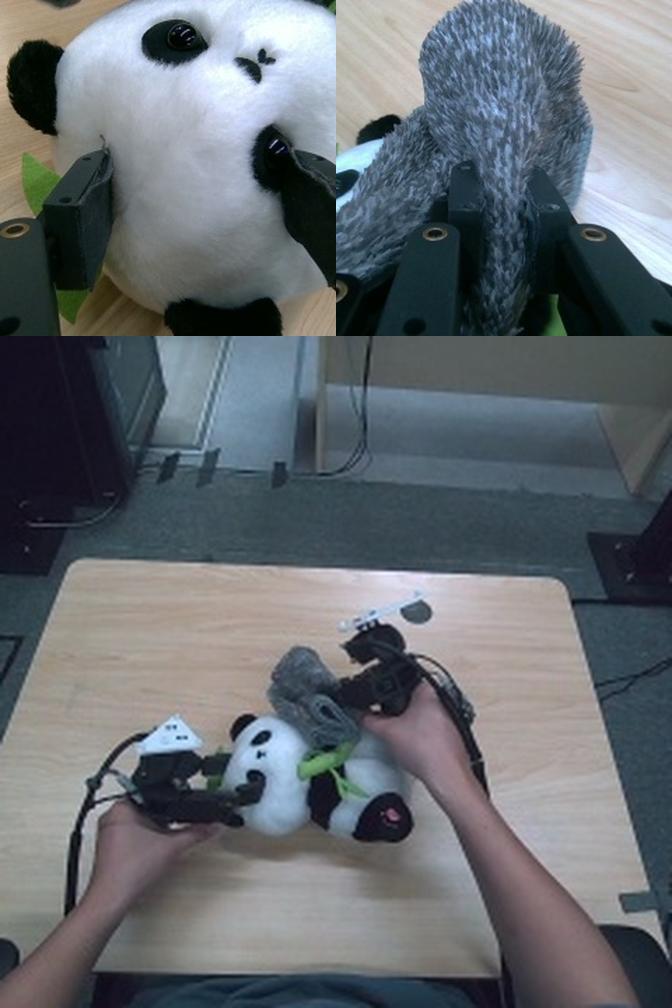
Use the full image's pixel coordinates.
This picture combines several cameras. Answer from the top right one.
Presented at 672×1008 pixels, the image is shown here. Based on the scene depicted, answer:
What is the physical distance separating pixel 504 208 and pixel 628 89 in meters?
0.185

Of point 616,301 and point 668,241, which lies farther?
point 668,241

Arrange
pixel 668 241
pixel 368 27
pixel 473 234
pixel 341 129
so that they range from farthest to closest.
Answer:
pixel 368 27
pixel 341 129
pixel 668 241
pixel 473 234

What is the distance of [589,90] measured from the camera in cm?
23.5

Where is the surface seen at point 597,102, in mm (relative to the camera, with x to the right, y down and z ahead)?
(67, -48, 231)

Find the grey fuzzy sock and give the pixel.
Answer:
(504, 105)

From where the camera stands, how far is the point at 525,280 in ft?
0.266

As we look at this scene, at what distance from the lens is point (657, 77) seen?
0.230 m

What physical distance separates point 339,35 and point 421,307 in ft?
1.117

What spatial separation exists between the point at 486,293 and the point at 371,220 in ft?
0.125

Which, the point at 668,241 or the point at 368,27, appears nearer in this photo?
the point at 668,241

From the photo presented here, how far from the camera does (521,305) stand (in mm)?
80

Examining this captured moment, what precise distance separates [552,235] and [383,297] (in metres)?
0.042

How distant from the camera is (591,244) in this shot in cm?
7.1

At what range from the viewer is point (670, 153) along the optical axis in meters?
0.211

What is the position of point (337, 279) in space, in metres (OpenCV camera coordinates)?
(-0.033, 0.022, 0.057)

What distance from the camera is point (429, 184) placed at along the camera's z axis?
3.73 inches

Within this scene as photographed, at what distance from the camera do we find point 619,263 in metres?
0.065
